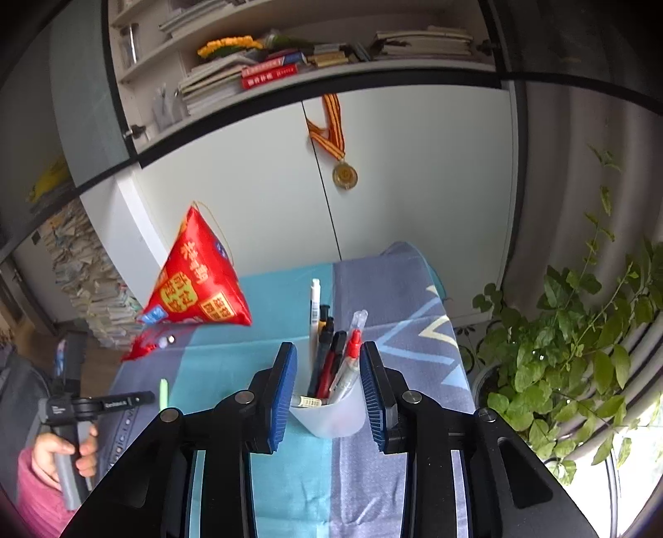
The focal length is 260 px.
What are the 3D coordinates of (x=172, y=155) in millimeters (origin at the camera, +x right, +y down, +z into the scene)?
(-415, -336, 521)

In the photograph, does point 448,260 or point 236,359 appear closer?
point 236,359

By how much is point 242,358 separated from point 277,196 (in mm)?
416

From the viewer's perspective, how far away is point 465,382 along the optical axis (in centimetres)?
24.6

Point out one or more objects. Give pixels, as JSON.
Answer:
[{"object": "leafy plant", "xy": [580, 352]}]

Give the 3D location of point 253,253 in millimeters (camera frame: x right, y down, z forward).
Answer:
(-217, -85, 712)

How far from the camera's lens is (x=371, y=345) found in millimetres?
112

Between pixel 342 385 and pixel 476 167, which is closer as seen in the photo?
pixel 342 385

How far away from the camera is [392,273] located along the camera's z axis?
419 millimetres

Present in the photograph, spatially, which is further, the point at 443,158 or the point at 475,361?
the point at 475,361

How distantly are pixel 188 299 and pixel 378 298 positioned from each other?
0.961 ft

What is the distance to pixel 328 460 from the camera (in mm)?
214

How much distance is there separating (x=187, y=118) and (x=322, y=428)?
0.717m

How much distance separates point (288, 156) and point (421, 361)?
51.0 cm

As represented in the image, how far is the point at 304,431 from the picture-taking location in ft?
0.805

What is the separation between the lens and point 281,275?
0.485 meters

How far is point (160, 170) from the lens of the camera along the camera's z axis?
1.784ft

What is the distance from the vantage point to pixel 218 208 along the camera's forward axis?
0.622 metres
